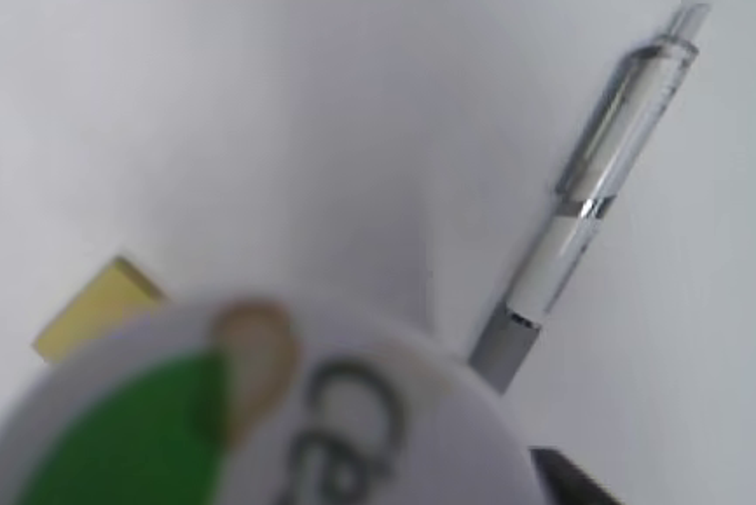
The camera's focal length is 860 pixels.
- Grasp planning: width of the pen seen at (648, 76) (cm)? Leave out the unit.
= 1.4
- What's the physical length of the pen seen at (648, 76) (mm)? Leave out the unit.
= 109
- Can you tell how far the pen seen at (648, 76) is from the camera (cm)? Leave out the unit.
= 21.9
